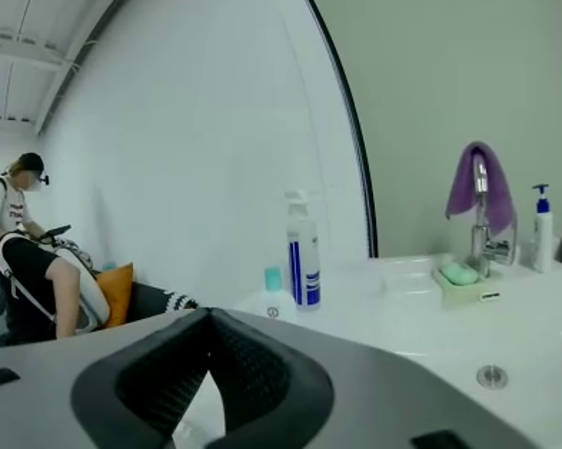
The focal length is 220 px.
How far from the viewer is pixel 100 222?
1.159m

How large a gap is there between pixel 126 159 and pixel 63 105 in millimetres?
2086

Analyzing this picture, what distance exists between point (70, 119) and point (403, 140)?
2.751 m

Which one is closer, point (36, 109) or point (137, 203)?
point (137, 203)

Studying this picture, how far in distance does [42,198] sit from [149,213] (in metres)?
3.367

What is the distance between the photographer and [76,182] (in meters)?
1.346

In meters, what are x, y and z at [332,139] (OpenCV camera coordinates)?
(0.145, -0.223, 0.571)

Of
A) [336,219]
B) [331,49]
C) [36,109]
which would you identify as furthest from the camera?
[36,109]

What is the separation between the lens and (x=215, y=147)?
28.18 inches

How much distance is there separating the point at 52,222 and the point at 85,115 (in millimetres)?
1965

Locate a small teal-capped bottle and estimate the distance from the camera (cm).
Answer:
[272, 279], 31.7 cm

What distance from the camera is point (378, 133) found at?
677 mm

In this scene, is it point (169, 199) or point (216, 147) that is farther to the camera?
point (169, 199)

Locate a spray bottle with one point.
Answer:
(299, 252)

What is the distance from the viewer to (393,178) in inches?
26.78

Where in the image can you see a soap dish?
(459,276)

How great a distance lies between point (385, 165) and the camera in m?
0.684

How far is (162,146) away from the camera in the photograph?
829 mm

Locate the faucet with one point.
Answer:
(476, 185)

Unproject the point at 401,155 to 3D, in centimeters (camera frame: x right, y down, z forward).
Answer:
(38.7, -20.6, 66.3)

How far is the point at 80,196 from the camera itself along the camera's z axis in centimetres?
130.9
